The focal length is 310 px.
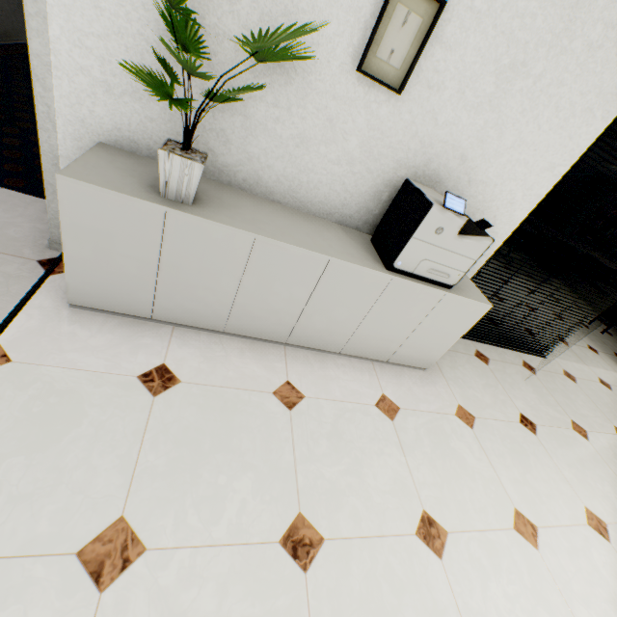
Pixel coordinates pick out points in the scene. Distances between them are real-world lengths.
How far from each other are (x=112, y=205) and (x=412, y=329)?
1.96 metres

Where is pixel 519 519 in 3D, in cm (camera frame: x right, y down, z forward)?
(132, 132, 194)

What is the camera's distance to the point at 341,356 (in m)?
2.40

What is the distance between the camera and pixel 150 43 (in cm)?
144

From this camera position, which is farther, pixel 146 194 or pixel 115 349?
pixel 115 349

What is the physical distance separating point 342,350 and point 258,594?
4.75 ft

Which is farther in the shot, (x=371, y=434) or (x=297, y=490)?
(x=371, y=434)

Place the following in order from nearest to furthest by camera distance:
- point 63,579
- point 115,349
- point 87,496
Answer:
point 63,579 → point 87,496 → point 115,349

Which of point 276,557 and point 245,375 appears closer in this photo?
point 276,557

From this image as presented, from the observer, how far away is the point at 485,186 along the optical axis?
7.00 feet

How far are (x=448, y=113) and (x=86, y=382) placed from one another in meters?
2.44

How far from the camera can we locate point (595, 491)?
2418 mm

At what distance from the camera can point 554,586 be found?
5.58 feet

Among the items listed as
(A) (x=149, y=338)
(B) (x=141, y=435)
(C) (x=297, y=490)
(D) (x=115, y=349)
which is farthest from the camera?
(A) (x=149, y=338)

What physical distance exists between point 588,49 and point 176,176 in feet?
7.52

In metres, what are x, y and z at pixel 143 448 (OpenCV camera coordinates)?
(-0.75, 0.64, 1.40)

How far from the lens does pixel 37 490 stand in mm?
1161

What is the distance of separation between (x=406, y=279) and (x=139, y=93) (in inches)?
69.6

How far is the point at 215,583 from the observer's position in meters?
1.17

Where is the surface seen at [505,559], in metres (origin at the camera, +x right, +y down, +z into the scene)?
(1.09, 1.39, 1.70)

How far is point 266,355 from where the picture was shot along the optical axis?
6.89ft

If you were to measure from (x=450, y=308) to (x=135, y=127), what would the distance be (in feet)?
7.25

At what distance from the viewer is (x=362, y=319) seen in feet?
6.97
